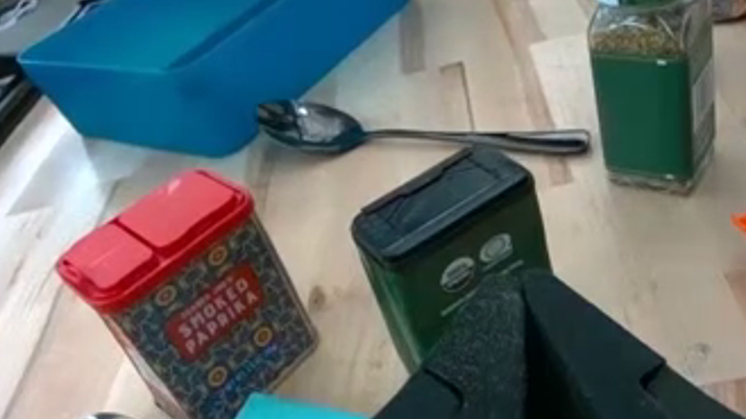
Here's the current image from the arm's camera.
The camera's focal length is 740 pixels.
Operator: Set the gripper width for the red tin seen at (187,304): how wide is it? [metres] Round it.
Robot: Around 0.06 m across.
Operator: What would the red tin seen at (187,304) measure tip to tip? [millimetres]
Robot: It's about 89 mm long.
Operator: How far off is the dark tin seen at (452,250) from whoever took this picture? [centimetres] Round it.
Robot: It's about 23 cm away.
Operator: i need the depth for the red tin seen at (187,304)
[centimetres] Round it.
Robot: The depth is 26 cm.
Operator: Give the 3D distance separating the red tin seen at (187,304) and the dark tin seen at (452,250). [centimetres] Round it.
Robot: Somewhere around 10 cm.
